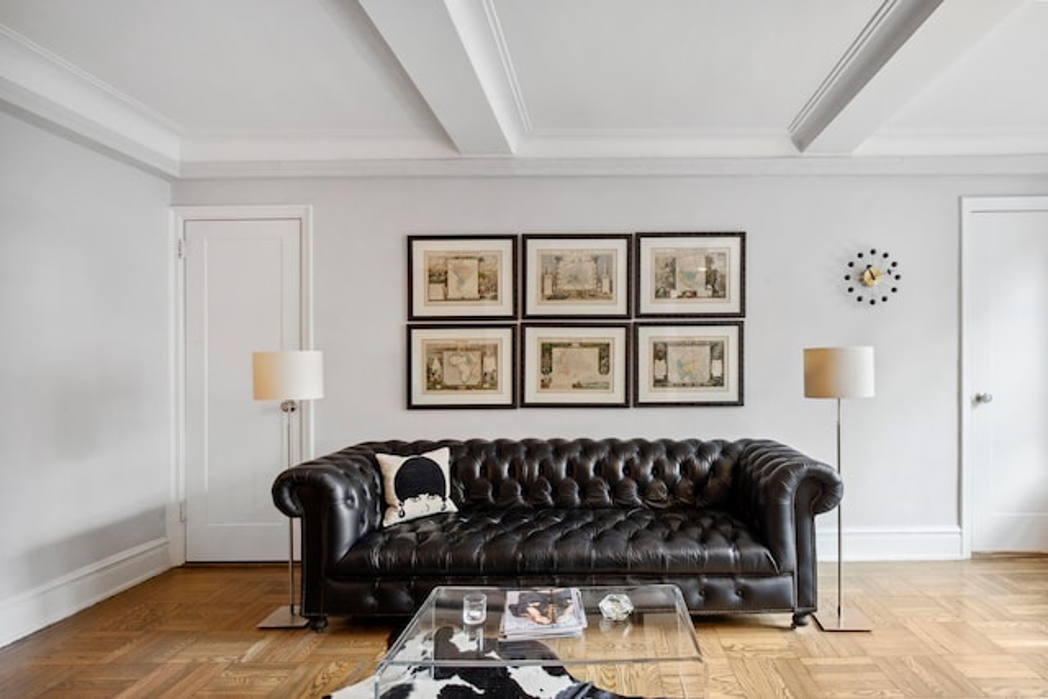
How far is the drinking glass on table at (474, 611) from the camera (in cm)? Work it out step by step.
Edge pixels: (474, 592), (474, 626)
Physical size: about 12.7 cm
Size in the image = 626 - 592 = 34 px
Focal length: about 670 px
Distance from the camera = focal length * physical size / size in the image = 670 * 12.7 / 34 = 250.3 cm
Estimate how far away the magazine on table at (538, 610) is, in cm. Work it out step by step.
Edge pixels: (501, 617), (585, 612)
Physical size: about 30.4 cm
Size in the image = sqrt((585 - 501)^2 + (617 - 612)^2) = 84 px
Distance from the camera = focal length * physical size / size in the image = 670 * 30.4 / 84 = 242.5 cm
